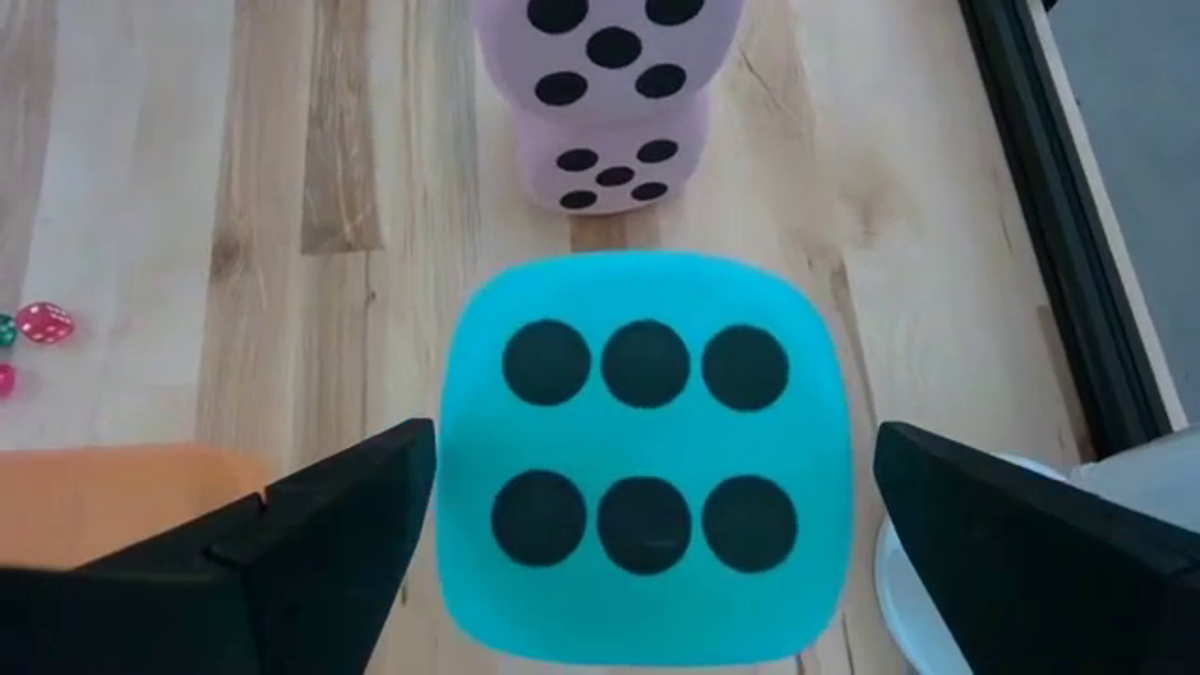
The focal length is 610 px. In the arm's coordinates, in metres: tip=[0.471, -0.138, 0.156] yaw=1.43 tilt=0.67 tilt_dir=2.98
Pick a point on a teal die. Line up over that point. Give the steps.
Teal die: at (644, 445)
Going straight down, the gripper lands at: (657, 448)
Gap right in the picture ~ -0.003 m
Gap up in the picture ~ 0.000 m
Picture right, in the arm's axes = (cos(yaw), sin(yaw)) = (cos(1.43), sin(1.43)) = (0.140, 0.990)
Picture up, in the arm's axes = (-sin(yaw), cos(yaw)) = (-0.990, 0.140)
Move = gap right * picture right + gap up * picture up = -0.003 * (0.140, 0.990) + 0.000 * (-0.990, 0.140) = (0.000, -0.003) m
Target = tip + move = (0.471, -0.138) + (0.000, -0.003) = (0.471, -0.141) m
Length of the move = sqrt(0.000**2 + (-0.003)**2) = 0.003 m
Lined up already (within 0.02 m)? 0.003 < 0.02, so yes
